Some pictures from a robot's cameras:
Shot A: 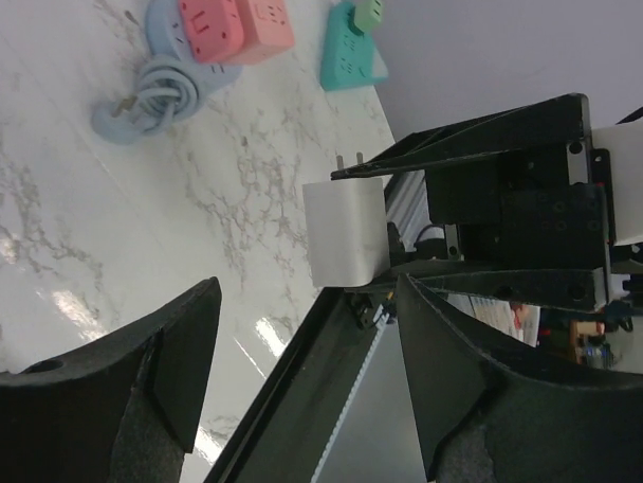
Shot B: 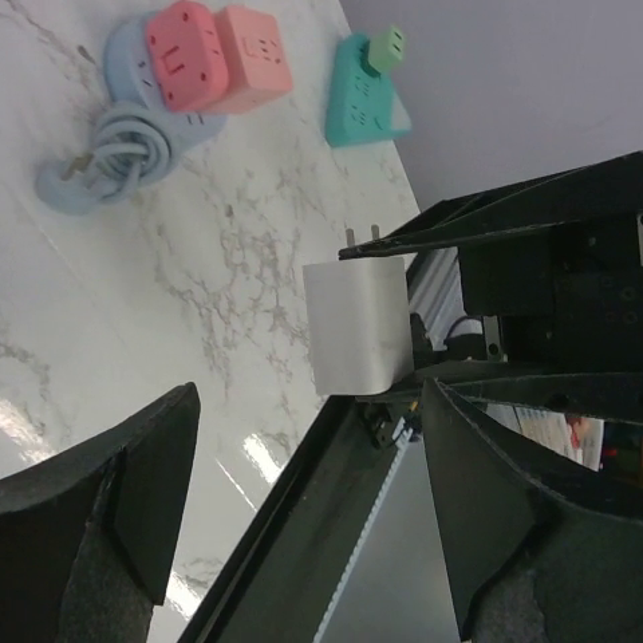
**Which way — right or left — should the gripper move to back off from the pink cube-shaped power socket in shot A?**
right

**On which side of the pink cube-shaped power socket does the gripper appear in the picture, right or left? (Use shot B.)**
right

